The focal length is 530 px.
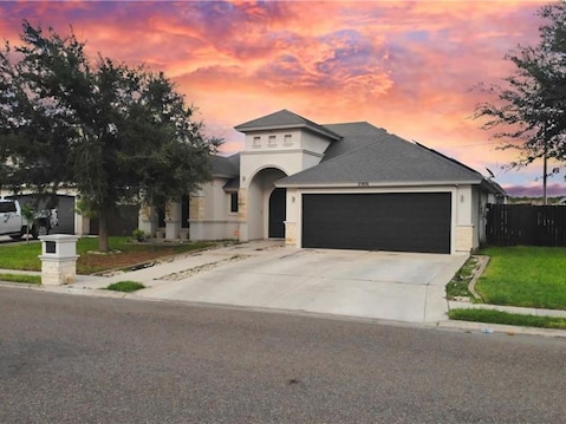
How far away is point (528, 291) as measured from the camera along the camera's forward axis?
1148 centimetres

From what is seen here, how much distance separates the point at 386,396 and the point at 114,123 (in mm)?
17086

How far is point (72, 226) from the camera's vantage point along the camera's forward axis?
32.1 metres

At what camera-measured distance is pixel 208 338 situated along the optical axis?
25.5 feet

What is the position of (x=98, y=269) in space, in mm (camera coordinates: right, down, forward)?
(-5700, 1790, 16152)

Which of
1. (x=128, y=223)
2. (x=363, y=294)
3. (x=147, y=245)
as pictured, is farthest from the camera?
(x=128, y=223)

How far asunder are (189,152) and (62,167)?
5.07 meters

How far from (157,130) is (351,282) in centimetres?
1012

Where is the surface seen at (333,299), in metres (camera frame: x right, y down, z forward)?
(1.09, 1.88, 11.28)

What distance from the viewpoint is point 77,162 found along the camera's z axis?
750 inches

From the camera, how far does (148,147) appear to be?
750 inches

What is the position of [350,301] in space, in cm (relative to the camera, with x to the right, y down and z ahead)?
(141, 188, 1104)

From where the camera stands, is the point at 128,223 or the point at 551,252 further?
the point at 128,223

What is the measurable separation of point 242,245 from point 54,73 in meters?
10.6

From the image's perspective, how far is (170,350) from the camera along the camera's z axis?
23.0 ft

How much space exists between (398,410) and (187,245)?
792 inches

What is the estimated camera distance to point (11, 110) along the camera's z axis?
64.1ft

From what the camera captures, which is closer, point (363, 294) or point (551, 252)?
point (363, 294)

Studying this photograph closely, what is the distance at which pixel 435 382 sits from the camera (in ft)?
19.0

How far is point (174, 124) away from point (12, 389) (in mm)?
16153

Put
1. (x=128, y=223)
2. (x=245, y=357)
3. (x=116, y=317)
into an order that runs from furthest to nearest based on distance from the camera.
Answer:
(x=128, y=223) → (x=116, y=317) → (x=245, y=357)

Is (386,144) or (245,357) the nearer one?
(245,357)

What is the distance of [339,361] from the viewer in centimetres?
658
